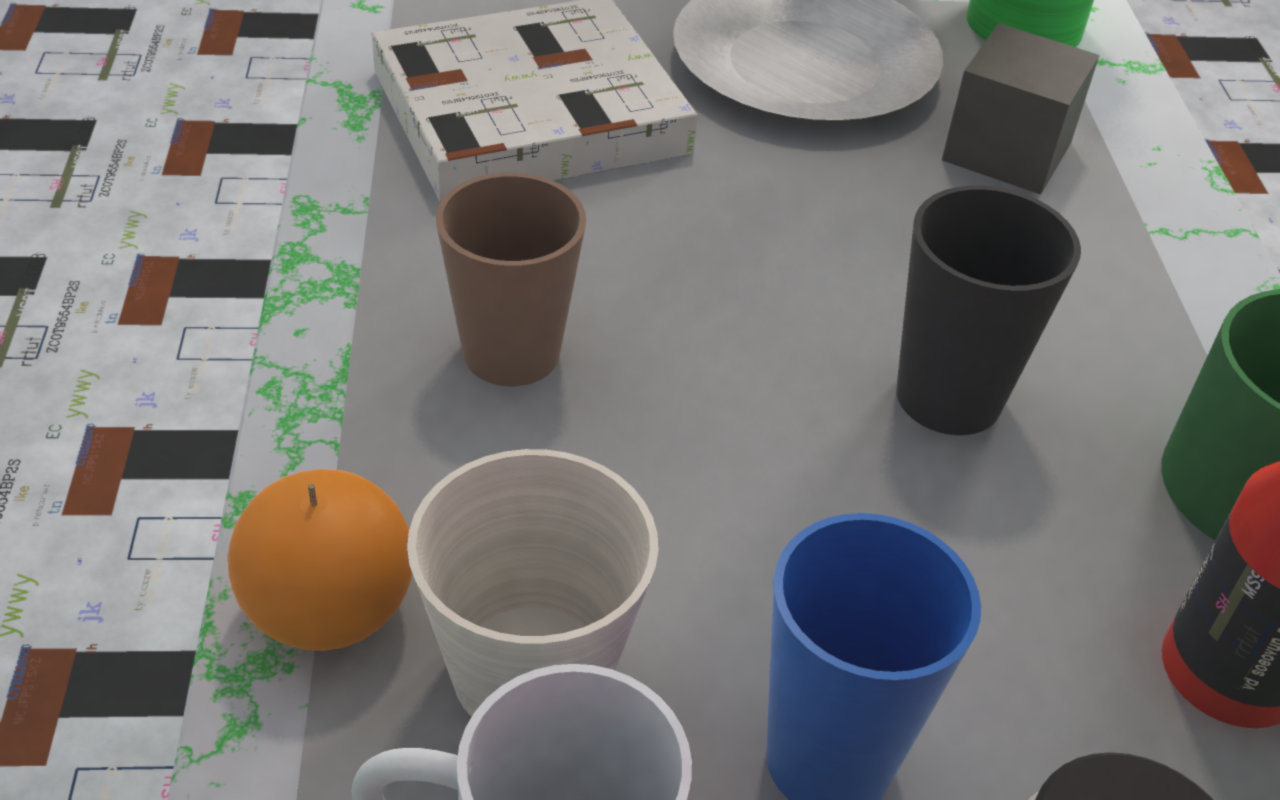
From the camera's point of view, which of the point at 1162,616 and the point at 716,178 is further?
the point at 716,178

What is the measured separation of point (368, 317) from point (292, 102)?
1.352 metres

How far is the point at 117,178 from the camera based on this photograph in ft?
6.004

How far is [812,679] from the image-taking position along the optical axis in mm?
472

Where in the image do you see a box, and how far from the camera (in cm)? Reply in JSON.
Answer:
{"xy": [532, 94], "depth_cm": 80.9}

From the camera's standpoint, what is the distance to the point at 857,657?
1.788 feet

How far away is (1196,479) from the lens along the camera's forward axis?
63.9 cm

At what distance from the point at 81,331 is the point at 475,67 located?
38.28 inches

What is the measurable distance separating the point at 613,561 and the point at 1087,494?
0.776 ft

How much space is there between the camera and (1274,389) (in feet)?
2.230

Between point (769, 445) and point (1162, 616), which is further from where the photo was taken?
point (769, 445)

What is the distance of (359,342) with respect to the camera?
69.9 centimetres

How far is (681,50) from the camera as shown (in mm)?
871

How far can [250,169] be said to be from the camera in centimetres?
186.0

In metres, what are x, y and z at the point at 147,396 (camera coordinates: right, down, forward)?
(-0.529, -0.004, 1.567)

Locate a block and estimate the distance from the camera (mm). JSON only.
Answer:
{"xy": [1019, 107], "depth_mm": 791}

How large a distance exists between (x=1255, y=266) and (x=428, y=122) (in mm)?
452

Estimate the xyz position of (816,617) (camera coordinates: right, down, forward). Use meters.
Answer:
(0.064, 0.079, 0.529)

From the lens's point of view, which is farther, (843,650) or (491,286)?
(491,286)
